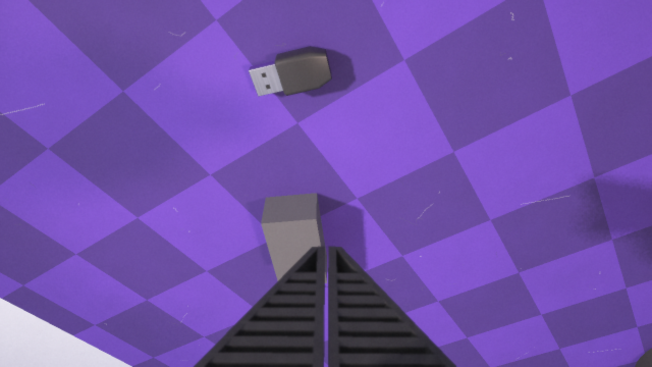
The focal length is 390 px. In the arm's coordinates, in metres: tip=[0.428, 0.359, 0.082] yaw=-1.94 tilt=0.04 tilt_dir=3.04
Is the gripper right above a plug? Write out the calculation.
Plug: pixel (292, 71)
Where the gripper would land: (325, 83)
Error right in the image ≈ -0.014 m
Error up in the image ≈ 0.005 m
Image right, in the arm's axes = (cos(yaw), sin(yaw)) = (cos(-1.94), sin(-1.94)) = (-0.361, -0.933)
Image up, in the arm's axes = (-sin(yaw), cos(yaw)) = (0.933, -0.361)
Move = error right · image right + error up · image up = -0.014 · (-0.361, -0.933) + 0.005 · (0.933, -0.361) = (0.010, 0.011) m
Goal = tip + move = (0.428, 0.359) + (0.010, 0.011) = (0.438, 0.370) m
Length of the move = √(0.010² + 0.011²) = 0.015 m
Lined up (within 0.02 m)? 0.015 < 0.02, so yes
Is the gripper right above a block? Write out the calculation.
Block: pixel (291, 229)
Where the gripper would land: (325, 83)
Error right in the image ≈ -0.018 m
Error up in the image ≈ -0.073 m
Image right, in the arm's axes = (cos(yaw), sin(yaw)) = (cos(-1.94), sin(-1.94)) = (-0.361, -0.933)
Image up, in the arm's axes = (-sin(yaw), cos(yaw)) = (0.933, -0.361)
Move = error right · image right + error up · image up = -0.018 · (-0.361, -0.933) + (-0.073) · (0.933, -0.361) = (-0.062, 0.043) m
Goal = tip + move = (0.428, 0.359) + (-0.062, 0.043) = (0.366, 0.402) m
Length of the move = √((-0.062)² + 0.043²) = 0.075 m
Lined up (within 0.02 m)? 0.075 ≥ 0.02, so no
